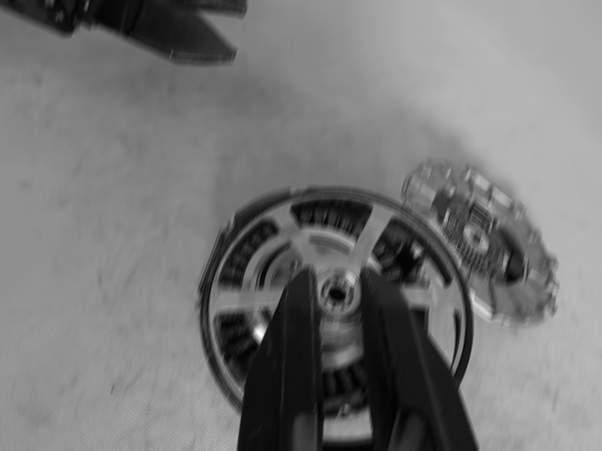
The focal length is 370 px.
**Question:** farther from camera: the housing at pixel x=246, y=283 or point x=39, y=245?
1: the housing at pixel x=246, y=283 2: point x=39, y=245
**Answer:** 2

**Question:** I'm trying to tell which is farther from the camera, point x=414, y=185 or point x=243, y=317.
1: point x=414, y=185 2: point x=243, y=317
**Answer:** 1

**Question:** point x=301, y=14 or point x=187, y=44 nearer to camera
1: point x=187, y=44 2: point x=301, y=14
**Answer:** 1

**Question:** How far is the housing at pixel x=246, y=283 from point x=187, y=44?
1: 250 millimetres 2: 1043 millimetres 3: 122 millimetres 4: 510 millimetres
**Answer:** 3

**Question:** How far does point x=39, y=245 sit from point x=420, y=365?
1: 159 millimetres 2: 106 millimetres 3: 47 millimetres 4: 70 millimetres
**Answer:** 1

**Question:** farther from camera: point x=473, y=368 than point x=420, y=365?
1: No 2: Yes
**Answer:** 2

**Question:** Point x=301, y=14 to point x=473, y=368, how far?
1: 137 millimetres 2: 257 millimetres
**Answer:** 2

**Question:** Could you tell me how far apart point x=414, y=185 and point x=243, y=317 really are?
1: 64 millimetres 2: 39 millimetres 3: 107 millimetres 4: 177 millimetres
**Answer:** 3

